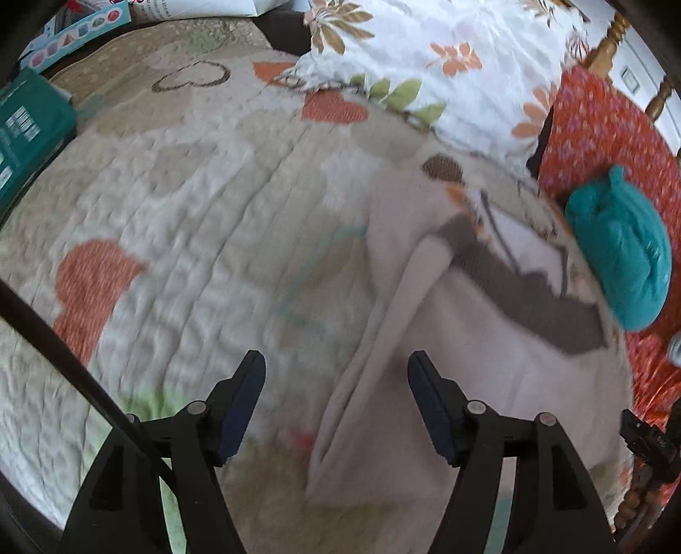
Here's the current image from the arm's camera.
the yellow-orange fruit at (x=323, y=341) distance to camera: Yellow-orange fruit not visible
